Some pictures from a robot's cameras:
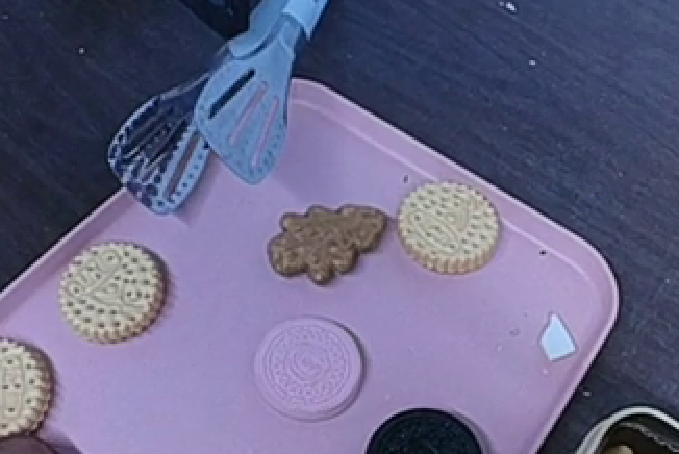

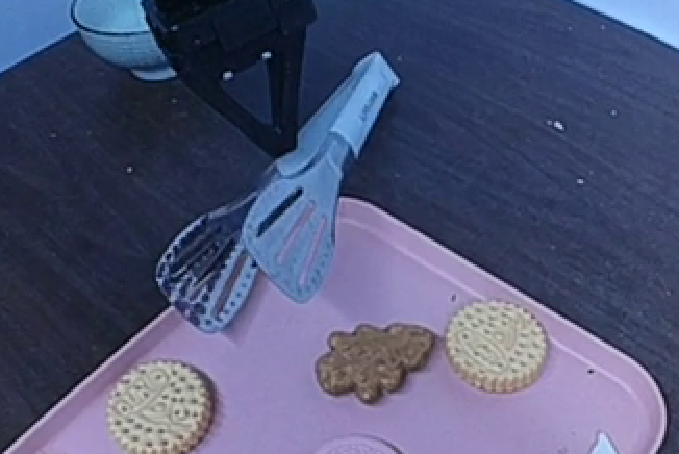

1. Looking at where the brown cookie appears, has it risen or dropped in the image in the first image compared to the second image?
risen
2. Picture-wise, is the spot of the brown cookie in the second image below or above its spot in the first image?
below
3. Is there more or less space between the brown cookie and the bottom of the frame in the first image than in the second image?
more
